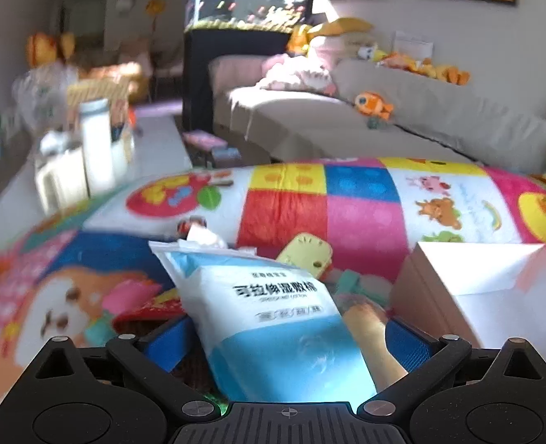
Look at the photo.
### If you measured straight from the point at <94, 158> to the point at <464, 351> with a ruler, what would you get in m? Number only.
0.647

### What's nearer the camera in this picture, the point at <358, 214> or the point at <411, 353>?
point at <411, 353>

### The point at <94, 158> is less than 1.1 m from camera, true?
Yes.

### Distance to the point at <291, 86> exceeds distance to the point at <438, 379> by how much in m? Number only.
1.629

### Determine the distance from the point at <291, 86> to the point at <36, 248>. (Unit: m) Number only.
1.655

